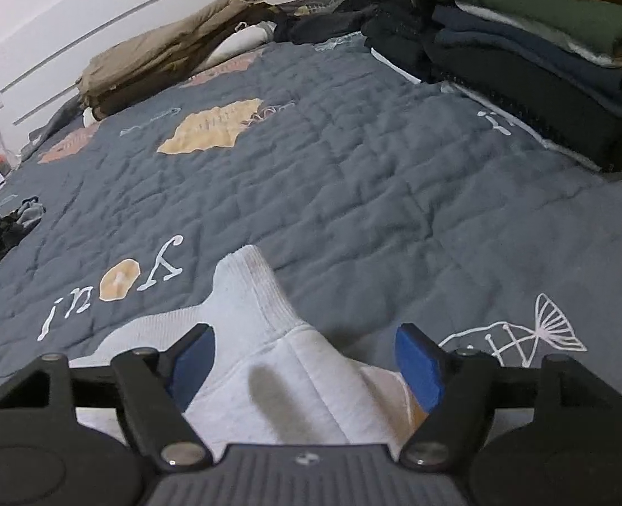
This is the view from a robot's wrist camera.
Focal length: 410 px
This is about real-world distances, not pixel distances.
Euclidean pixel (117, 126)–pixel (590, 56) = 43.2 inches
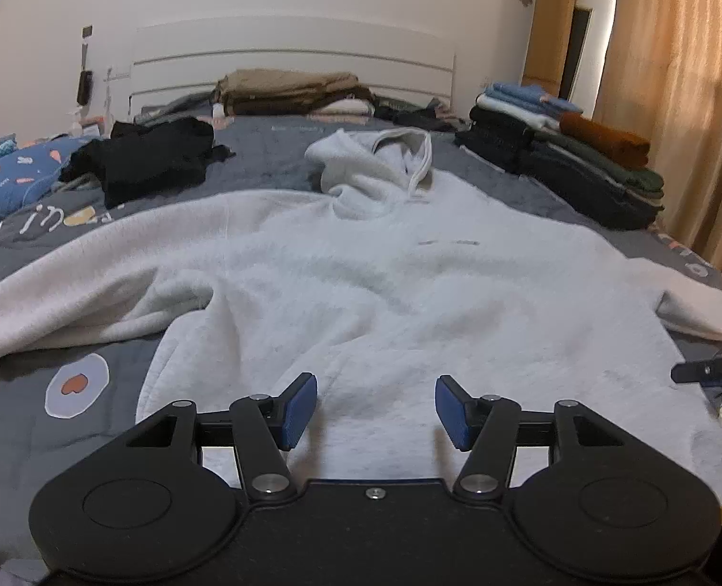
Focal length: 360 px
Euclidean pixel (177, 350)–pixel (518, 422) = 8.0 inches
